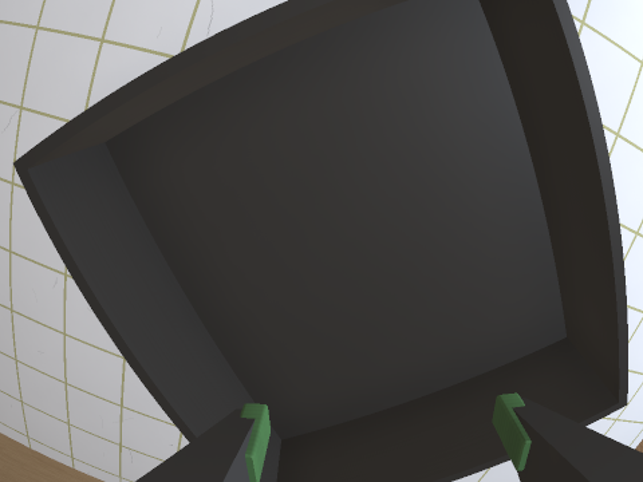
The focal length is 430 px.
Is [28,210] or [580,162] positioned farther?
[28,210]

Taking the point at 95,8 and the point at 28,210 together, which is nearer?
the point at 95,8

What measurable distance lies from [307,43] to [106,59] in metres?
0.12

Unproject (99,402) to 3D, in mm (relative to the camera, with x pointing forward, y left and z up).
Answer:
(321, 192, -138)

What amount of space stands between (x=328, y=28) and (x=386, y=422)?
0.27m

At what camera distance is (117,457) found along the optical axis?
1.136ft

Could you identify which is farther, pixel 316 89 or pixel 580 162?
pixel 316 89

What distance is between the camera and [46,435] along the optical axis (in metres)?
0.34

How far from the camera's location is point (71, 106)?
0.24 meters

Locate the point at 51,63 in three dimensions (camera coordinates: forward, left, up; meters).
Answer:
(0.226, 0.176, 0.114)

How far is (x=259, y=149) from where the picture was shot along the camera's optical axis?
243mm

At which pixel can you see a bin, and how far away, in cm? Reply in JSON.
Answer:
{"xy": [354, 230], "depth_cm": 25.9}

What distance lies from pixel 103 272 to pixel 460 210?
205mm

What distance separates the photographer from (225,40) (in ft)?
0.49

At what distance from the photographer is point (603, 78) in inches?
8.73

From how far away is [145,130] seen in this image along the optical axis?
0.785ft

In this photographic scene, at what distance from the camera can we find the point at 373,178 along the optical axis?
0.25 m

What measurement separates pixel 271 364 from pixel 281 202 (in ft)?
0.39
